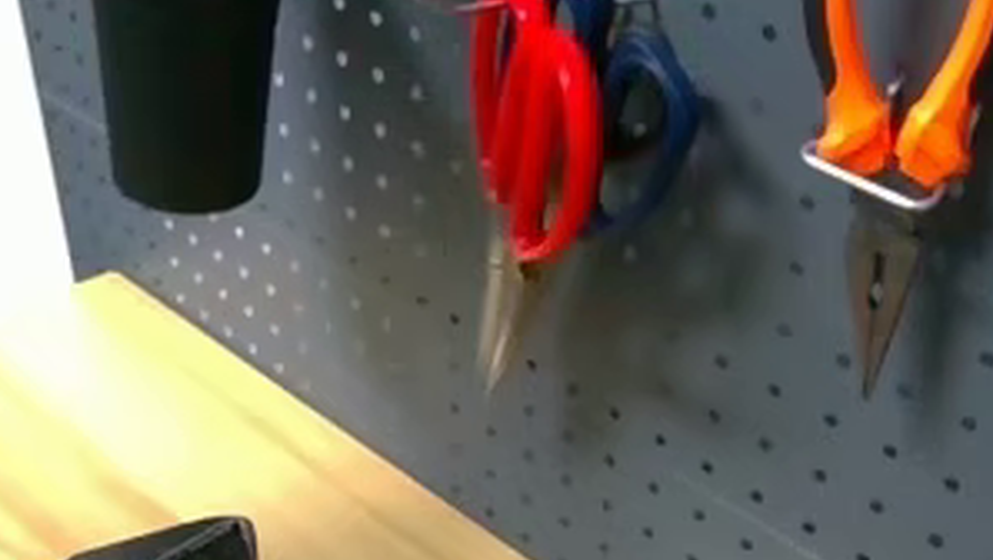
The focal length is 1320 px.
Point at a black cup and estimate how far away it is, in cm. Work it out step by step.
Pixel: (178, 35)
Edge pixels: (98, 46), (273, 22)
Span in the image = sqrt((273 - 98)**2 + (46 - 22)**2) = 177 px
Real span ~ 6.6 cm
Depth = focal length * real span / span in the image = 1320 * 6.6 / 177 = 49.2 cm
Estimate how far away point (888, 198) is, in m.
0.364
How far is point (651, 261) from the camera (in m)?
0.488
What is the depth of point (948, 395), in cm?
42.1
